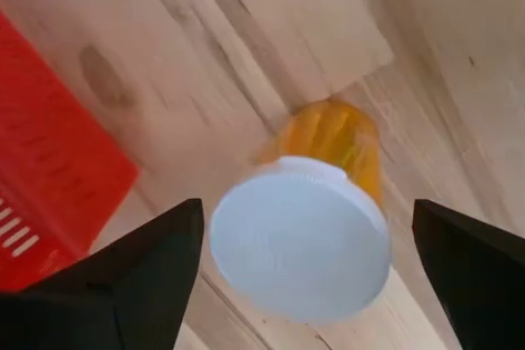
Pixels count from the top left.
How far would the fingers have to move in a straight line to touch the white cap? Measure in centimetres. Format: JSON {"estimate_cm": 2.5}
